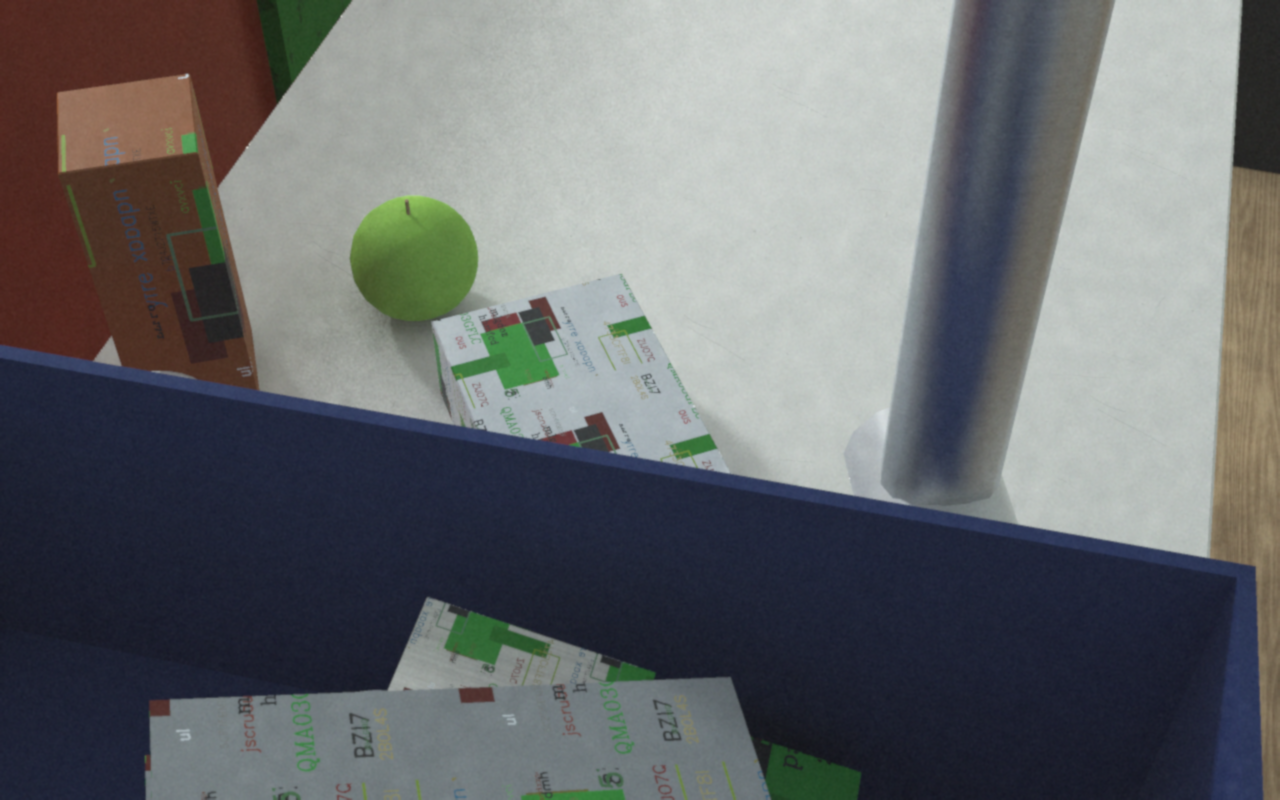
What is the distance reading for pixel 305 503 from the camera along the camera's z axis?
708 mm

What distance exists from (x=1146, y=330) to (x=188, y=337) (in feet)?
1.89

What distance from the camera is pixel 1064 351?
99.6 centimetres

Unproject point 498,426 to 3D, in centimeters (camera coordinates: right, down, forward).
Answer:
(-7.6, 1.4, 87.1)

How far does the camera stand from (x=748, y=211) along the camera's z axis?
1084mm

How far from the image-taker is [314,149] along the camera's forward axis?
1128mm

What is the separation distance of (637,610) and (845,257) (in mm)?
413

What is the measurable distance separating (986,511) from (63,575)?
0.45m

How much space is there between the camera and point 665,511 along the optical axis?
65.5cm

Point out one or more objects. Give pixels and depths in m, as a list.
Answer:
- box (155, 229): 0.847 m

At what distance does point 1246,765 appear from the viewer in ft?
1.81

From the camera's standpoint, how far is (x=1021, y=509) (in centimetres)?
91.1

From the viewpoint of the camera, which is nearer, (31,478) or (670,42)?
(31,478)

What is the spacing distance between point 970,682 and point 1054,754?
60mm

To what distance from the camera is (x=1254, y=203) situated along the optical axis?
8.122 ft

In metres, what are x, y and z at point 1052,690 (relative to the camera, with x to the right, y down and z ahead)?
(0.173, 0.122, 0.682)

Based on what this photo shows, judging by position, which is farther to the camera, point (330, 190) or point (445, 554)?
point (330, 190)

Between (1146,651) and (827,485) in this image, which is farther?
(827,485)
